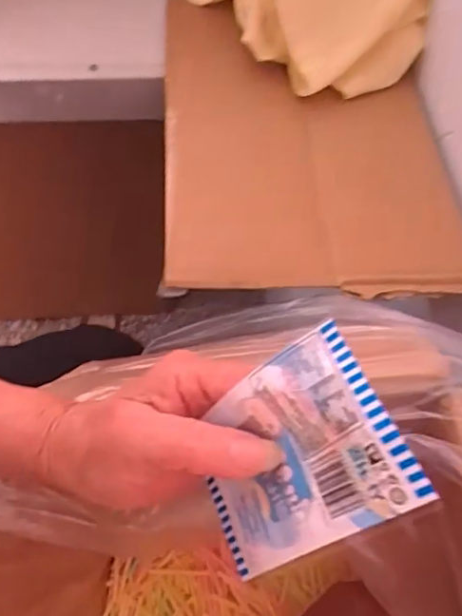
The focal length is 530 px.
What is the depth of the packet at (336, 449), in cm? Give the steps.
Opposite edges: (216, 512), (388, 410)
True size ≈ 7.9 cm
Apparent size = √((388 − 216)² + (512 − 410)²) = 200 px
Distance = focal length × true size / apparent size = 530 × 7.9 / 200 = 20.9 cm
